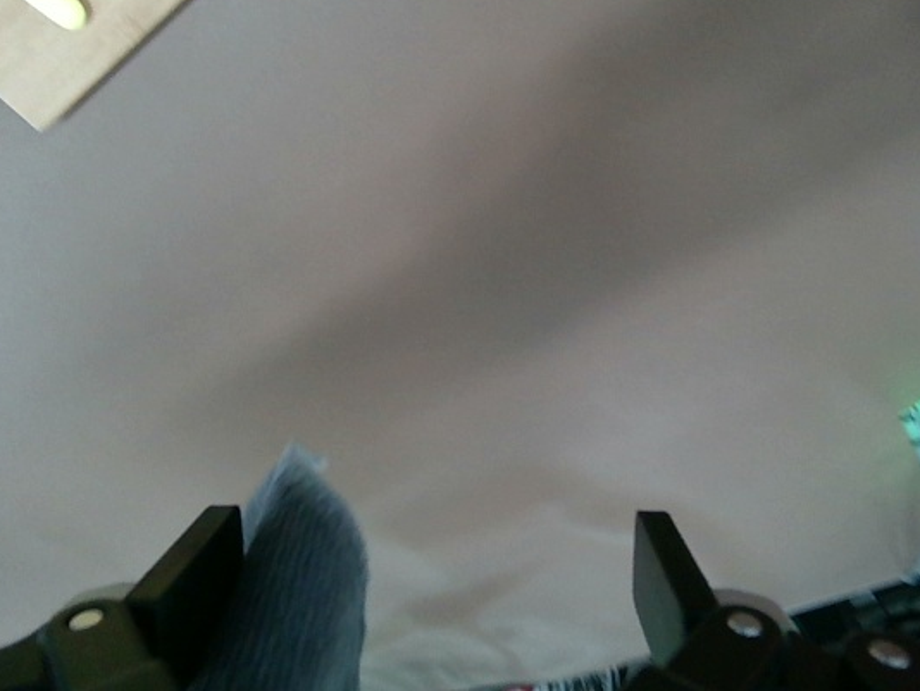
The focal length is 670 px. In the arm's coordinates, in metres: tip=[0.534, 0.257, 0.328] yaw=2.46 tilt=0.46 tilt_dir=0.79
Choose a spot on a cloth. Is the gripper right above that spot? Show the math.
Cloth: at (305, 597)
Going straight down, the gripper lands at: (490, 98)
Offset right in the picture ~ -0.028 m
Offset up in the picture ~ 0.004 m
Picture right, in the arm's axes = (cos(yaw), sin(yaw)) = (cos(2.46), sin(2.46)) = (-0.777, 0.630)
Picture up, in the arm's axes = (-sin(yaw), cos(yaw)) = (-0.630, -0.777)
Move = offset right * picture right + offset up * picture up = -0.028 * (-0.777, 0.630) + 0.004 * (-0.630, -0.777) = (0.019, -0.021) m
New position = tip + move = (0.534, 0.257) + (0.019, -0.021) = (0.553, 0.236) m
Length of the move = sqrt(0.019**2 + (-0.021)**2) = 0.028 m
Lined up (within 0.02 m)? 0.028 >= 0.02, so no
